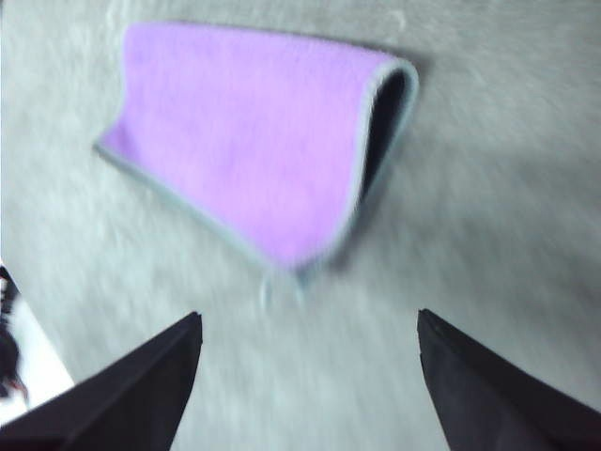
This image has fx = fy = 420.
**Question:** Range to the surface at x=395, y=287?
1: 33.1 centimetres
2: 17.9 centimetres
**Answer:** 2

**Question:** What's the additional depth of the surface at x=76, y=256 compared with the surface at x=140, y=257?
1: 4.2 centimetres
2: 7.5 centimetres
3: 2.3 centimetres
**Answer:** 2

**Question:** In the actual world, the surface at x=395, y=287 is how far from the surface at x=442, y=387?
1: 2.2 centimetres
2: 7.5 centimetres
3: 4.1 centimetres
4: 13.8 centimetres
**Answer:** 2

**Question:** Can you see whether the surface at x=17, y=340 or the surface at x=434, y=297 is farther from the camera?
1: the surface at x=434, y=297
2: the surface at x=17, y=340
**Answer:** 2

